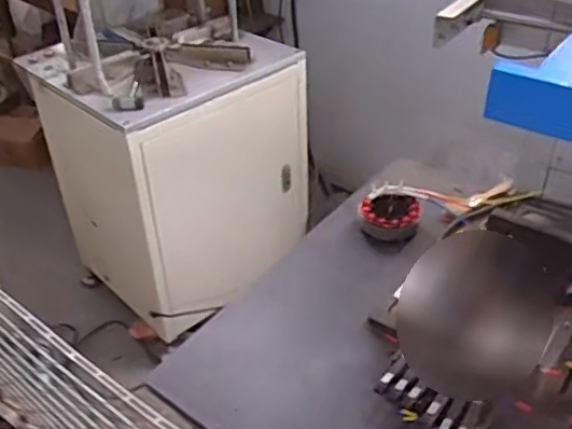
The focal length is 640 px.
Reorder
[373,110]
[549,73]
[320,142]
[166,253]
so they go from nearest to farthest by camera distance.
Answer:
[549,73] < [166,253] < [373,110] < [320,142]

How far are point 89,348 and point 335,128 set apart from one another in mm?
1117

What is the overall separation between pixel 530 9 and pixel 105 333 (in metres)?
1.493

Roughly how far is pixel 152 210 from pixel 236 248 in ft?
1.084

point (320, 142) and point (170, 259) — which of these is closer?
point (170, 259)

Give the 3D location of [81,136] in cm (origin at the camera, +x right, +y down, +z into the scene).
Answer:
(-54.7, -20.9, 165.3)

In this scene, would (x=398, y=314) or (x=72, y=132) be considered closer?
(x=398, y=314)

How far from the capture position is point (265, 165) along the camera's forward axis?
1724mm

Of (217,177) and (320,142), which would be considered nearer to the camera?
(217,177)

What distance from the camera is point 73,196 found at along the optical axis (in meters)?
1.738

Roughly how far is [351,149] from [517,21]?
1406 millimetres

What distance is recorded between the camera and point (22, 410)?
1.211 metres

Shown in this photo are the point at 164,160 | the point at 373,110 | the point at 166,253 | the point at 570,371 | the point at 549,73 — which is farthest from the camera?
the point at 373,110

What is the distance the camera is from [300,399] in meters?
0.732

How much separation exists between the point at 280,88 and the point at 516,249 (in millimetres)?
983

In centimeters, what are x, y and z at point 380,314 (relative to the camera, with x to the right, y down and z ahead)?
(11.8, 12.5, 81.8)

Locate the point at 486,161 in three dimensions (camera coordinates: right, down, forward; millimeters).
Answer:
(523, -141, 1733)

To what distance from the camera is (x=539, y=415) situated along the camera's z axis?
2.300 ft

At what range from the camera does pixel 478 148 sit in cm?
173.8

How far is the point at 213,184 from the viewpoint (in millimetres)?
1632

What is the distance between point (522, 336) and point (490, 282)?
0.069 metres

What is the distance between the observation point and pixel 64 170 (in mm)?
1705

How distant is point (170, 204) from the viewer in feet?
5.104
